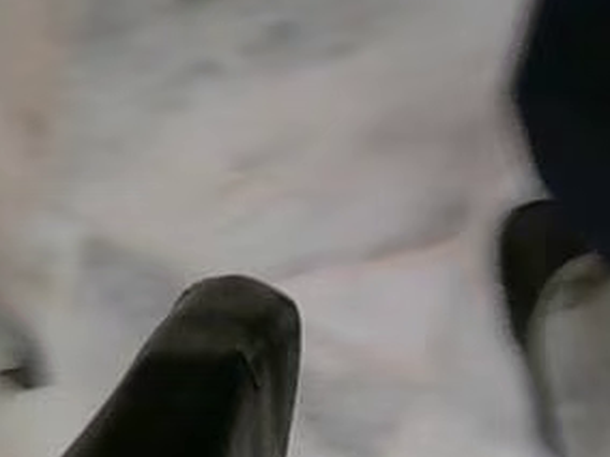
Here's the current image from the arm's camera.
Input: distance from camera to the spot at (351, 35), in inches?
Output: 24.0 in.
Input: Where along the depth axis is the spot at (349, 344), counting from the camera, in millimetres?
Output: 615 mm.
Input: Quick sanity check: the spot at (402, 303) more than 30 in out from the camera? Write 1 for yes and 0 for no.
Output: 0
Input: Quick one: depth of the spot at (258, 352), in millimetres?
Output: 78 mm.
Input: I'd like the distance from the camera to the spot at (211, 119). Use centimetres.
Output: 62.7 cm.
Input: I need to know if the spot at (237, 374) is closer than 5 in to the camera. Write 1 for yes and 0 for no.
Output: 1
